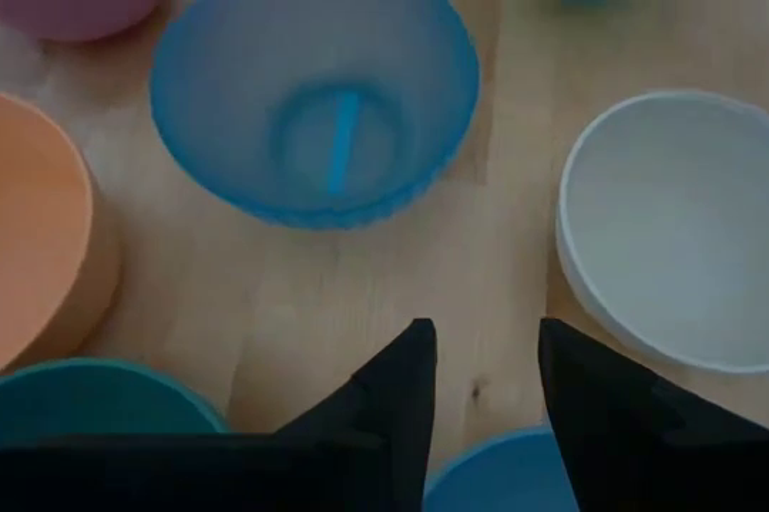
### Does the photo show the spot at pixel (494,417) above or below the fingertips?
below

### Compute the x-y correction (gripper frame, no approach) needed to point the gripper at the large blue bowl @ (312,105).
10.4 cm to the left, 4.8 cm up

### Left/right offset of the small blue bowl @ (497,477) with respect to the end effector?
1.2 cm to the right

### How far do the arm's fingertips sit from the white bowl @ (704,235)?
23.6 cm

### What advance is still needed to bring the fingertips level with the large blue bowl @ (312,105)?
23.1 cm

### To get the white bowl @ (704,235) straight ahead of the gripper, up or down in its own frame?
down

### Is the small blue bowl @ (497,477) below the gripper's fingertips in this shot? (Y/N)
Y

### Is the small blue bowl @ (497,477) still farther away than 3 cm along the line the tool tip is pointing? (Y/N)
Y

